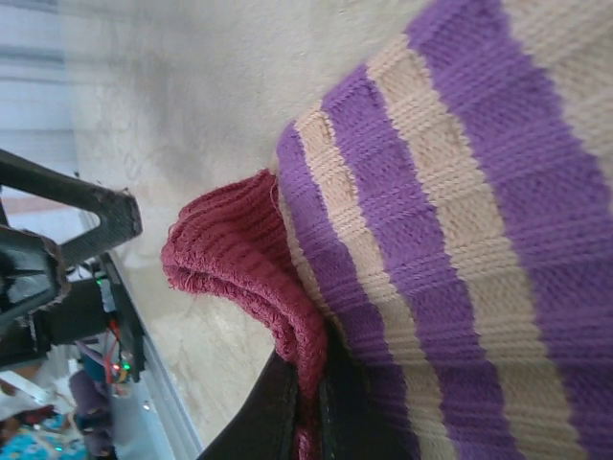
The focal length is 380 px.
Who is nearer to the camera, the spot at 114,240 or the spot at 73,15?
the spot at 114,240
Who is nearer to the camera, the spot at 223,34 or the spot at 365,217?
the spot at 365,217
What's the camera's distance to the spot at 295,241? Roughly is fine. Don't use digits.
nine centimetres
Estimate the camera's range to the spot at 34,245. Roughly is fine. Don't use digits.
nine centimetres
How much distance lies between the spot at 114,240 and the spot at 295,241, point to point? Roughly is fine. Don't use digits.
nine centimetres
What is the Euclidean distance between the spot at 223,34 and the spot at 34,245? Roughly is fine. Don't use digits.
nine centimetres
What's the range from the camera to the spot at 388,17? Roughly is fine. Don't use digits.
seven centimetres
